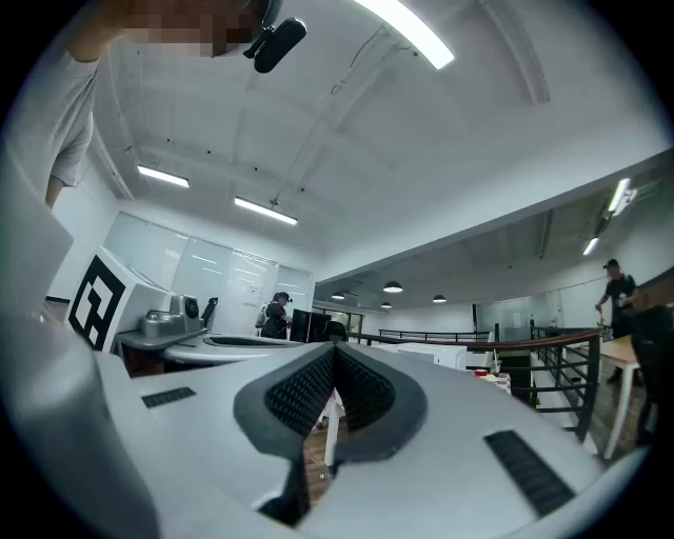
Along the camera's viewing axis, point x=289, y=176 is 9 ft out.
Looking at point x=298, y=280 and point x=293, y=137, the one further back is point x=298, y=280.
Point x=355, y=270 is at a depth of 10 ft.
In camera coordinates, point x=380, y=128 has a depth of 6 ft.
